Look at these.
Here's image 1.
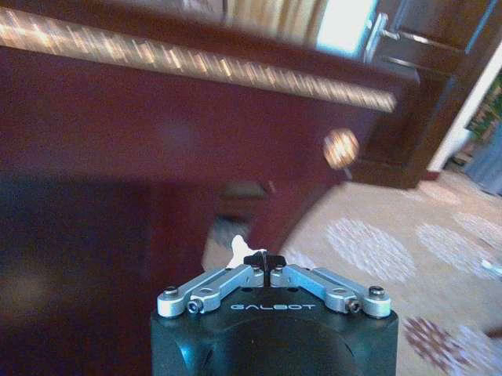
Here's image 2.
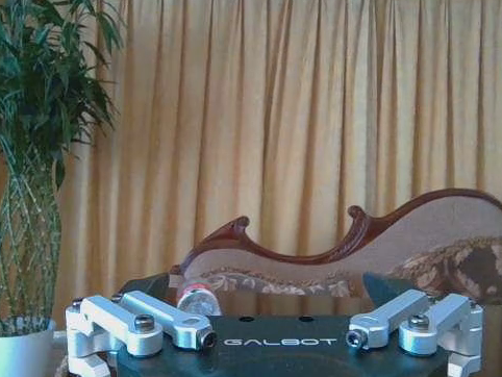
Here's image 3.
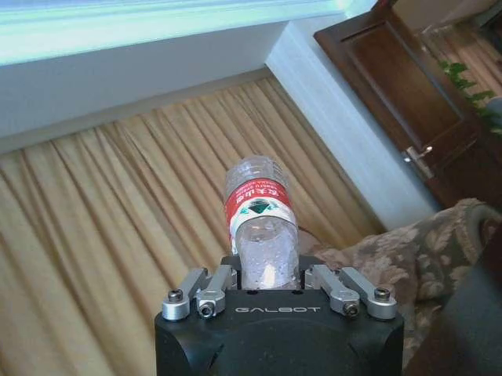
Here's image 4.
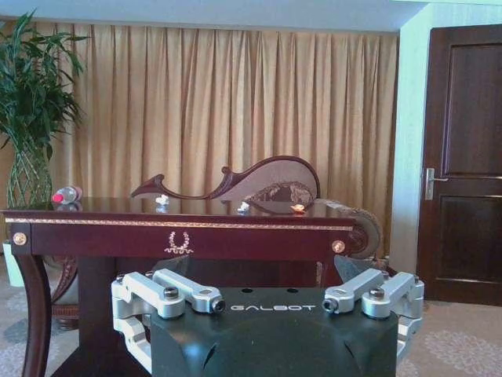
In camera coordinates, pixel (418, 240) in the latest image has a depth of 232.5 centimetres.
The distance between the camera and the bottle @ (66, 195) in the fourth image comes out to 115.6 centimetres.
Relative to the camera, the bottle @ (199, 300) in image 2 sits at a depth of 59.4 centimetres.
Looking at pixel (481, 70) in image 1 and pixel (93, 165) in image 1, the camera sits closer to pixel (93, 165) in image 1.
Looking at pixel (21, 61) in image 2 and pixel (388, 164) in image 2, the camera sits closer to pixel (21, 61) in image 2.
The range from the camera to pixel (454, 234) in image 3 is 113.7 centimetres.
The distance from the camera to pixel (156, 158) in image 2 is 256.9 centimetres.
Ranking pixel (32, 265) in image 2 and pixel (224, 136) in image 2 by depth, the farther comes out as pixel (224, 136) in image 2.
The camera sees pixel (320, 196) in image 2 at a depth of 254.2 centimetres.
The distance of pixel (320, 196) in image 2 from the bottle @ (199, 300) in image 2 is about 201.5 centimetres.
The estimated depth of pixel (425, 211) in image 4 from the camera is 228.9 centimetres.
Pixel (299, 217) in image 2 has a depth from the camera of 254.3 centimetres.
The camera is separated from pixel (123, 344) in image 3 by 174.8 centimetres.
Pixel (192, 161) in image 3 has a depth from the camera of 242.0 centimetres.
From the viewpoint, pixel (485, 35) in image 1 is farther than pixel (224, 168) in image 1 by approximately 142.4 centimetres.
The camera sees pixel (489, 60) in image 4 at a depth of 214.4 centimetres.
